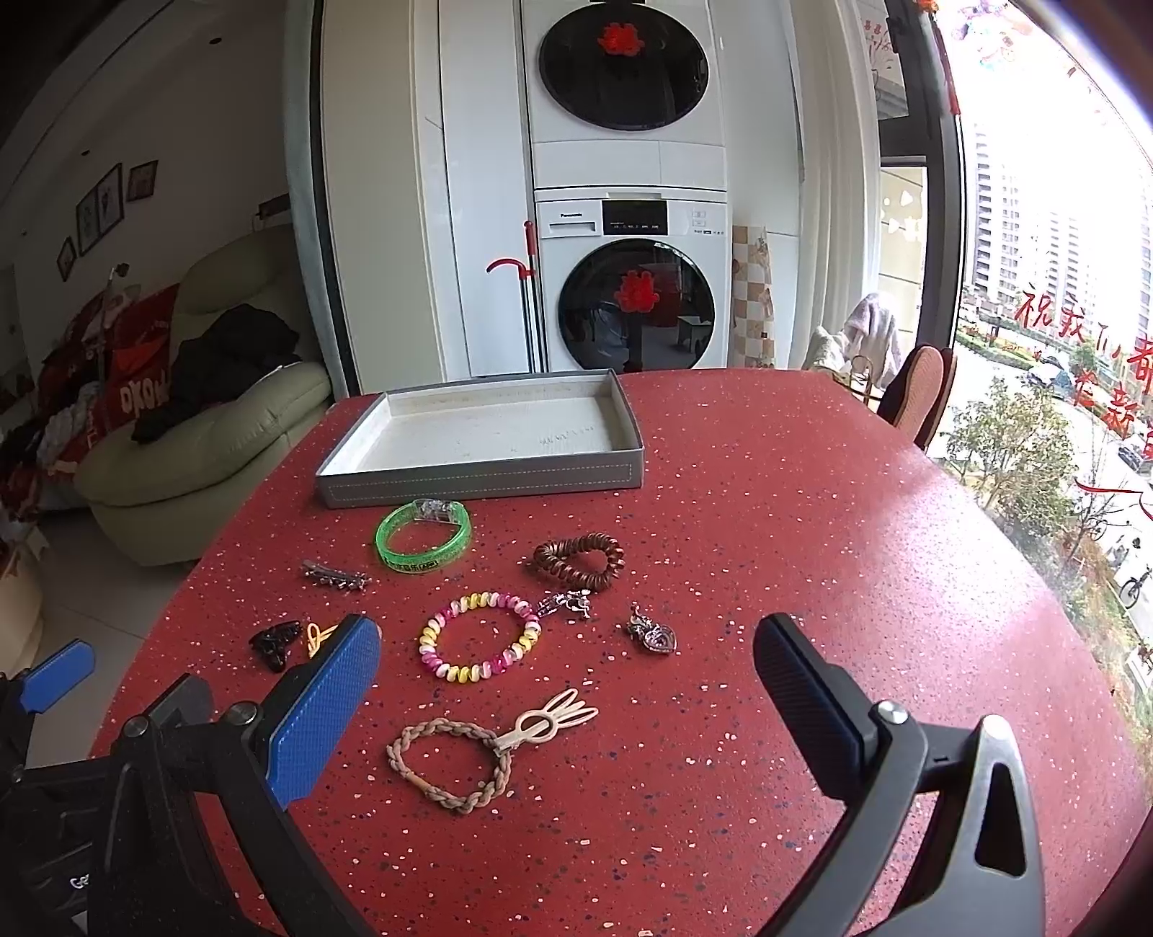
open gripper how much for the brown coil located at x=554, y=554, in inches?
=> I'd say 1.9 inches.
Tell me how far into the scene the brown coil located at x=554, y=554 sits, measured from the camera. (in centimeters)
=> The depth is 29.7 centimeters.
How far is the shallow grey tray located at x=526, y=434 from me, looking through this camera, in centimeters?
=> Approximately 45.2 centimeters.
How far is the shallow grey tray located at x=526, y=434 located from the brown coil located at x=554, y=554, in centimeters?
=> Roughly 18.9 centimeters.
